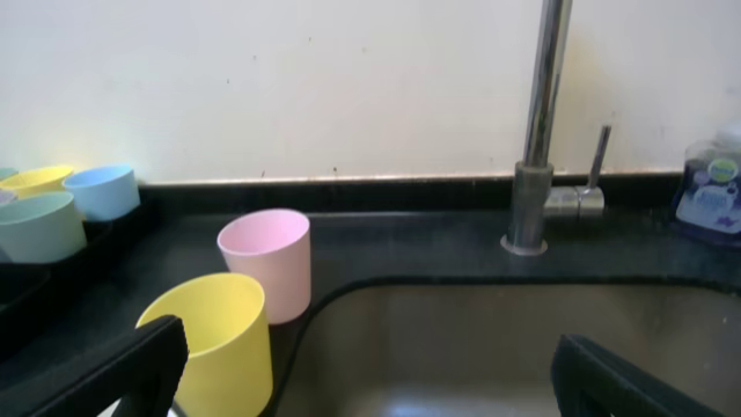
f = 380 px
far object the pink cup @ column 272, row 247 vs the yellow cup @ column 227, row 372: the pink cup
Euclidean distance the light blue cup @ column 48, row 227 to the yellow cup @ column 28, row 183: 16.6cm
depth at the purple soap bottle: 41.6cm
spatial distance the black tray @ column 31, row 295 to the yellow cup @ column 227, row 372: 25.4cm
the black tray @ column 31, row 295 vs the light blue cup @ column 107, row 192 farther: the light blue cup
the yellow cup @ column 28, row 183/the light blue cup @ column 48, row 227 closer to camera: the light blue cup
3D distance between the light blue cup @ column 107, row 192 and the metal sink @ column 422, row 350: 42.1cm
